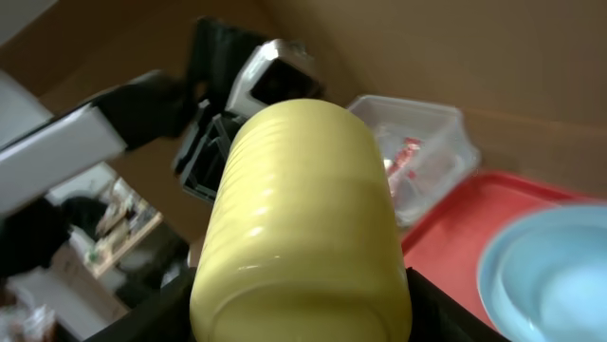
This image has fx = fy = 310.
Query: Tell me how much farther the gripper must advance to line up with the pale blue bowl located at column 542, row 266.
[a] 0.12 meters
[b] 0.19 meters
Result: b
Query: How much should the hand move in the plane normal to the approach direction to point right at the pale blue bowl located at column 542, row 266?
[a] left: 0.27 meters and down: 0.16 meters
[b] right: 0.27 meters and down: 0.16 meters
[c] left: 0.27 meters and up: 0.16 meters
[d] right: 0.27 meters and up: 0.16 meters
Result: b
